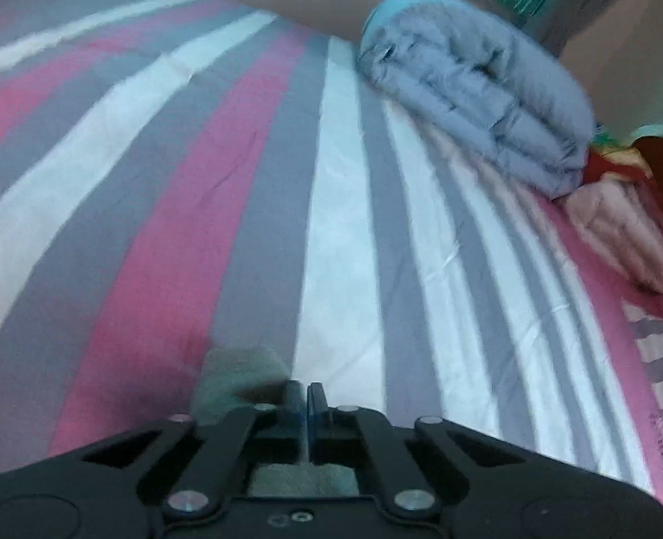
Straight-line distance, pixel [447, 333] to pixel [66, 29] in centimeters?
roughly 57.5cm

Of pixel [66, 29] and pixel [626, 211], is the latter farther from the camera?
yes

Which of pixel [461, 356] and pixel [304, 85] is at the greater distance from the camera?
pixel [304, 85]

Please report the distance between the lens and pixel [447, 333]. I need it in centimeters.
roughly 26.5cm

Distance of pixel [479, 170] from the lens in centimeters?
roughly 58.5cm

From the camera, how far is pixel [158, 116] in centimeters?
roughly 27.9cm

